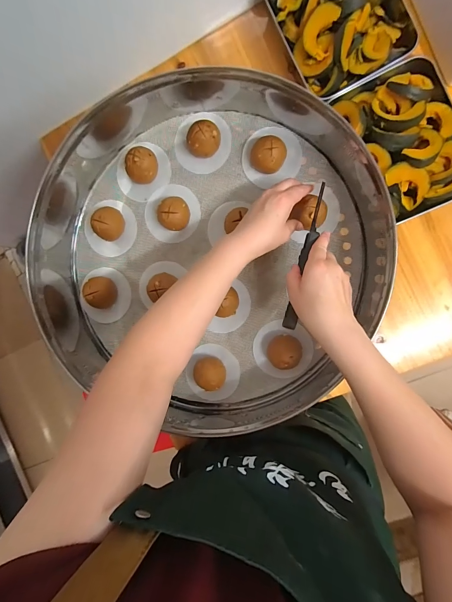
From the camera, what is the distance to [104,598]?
0.176 m

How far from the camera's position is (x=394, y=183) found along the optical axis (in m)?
0.496

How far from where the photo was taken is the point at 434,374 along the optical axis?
4.241ft

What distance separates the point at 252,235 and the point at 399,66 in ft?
1.406

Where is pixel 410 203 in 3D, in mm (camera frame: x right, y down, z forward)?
(334, -176, 525)

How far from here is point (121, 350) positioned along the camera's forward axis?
31.7 cm

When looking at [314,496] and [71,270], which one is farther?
[71,270]

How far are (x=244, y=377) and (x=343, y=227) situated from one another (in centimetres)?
30.7

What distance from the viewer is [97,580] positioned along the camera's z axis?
181 millimetres

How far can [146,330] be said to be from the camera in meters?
0.325

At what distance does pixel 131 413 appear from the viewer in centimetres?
28.1

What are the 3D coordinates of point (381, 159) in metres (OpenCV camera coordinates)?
(0.260, -0.236, 0.485)

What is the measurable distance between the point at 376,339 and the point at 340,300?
0.964 ft

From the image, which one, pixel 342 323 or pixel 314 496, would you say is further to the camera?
pixel 342 323

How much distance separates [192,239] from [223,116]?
0.678ft

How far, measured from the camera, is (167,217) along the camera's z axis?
464 millimetres

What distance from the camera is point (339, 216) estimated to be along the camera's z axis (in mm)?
470

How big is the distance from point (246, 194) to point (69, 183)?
1.033 feet

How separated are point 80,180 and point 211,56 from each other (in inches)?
14.66

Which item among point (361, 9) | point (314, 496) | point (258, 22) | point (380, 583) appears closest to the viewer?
point (380, 583)

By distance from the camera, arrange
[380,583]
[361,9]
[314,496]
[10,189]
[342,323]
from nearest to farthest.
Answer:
[380,583] → [314,496] → [342,323] → [361,9] → [10,189]

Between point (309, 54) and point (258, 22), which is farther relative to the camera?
point (258, 22)

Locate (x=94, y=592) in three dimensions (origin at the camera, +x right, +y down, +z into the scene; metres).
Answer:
(-0.080, 0.177, 0.176)
